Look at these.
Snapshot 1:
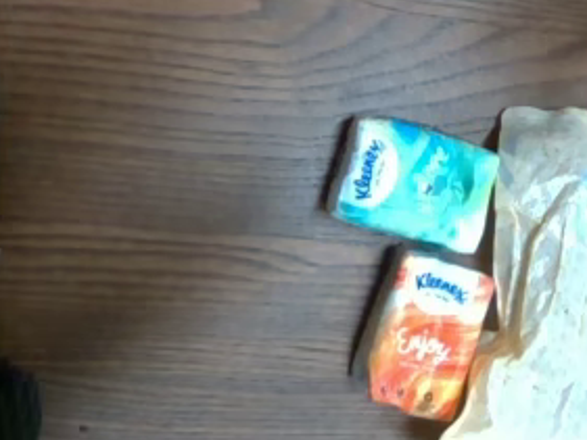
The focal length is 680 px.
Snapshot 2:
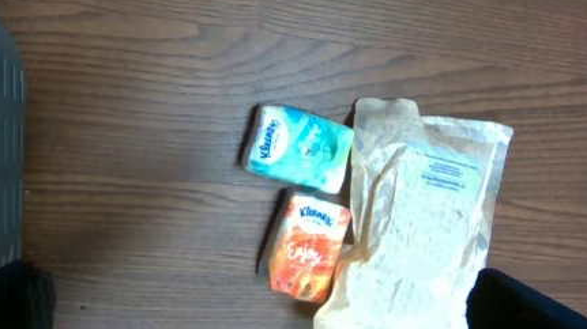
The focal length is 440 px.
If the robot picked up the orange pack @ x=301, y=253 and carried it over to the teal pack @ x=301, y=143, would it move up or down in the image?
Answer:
up
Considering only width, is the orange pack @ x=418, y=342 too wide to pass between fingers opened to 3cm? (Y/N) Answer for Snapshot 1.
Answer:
Y
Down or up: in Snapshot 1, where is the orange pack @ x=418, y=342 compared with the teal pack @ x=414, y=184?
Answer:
down
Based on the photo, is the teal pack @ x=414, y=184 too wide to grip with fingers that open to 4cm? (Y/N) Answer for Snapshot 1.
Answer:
Y
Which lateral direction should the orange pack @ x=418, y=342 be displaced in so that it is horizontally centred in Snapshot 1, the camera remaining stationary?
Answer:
left
